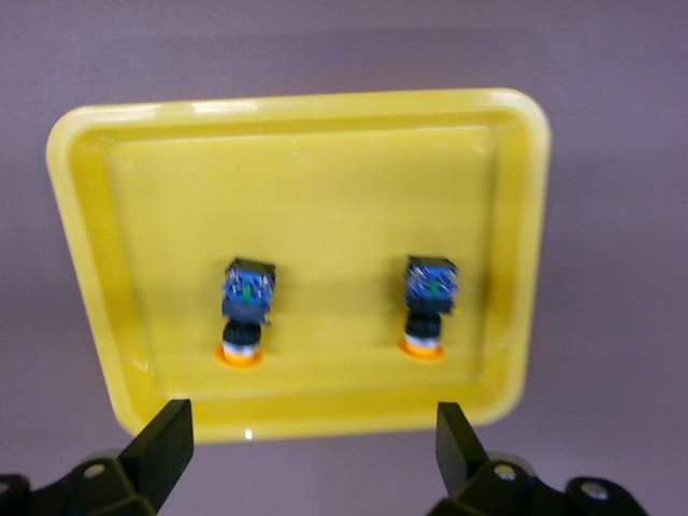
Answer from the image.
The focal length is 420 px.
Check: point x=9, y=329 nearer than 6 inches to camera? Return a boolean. False
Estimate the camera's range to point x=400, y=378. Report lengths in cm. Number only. 36.7
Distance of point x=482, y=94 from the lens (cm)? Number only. 27.5
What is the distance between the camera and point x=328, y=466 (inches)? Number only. 15.5
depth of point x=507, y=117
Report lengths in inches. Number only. 11.2
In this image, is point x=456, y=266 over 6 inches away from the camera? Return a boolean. True
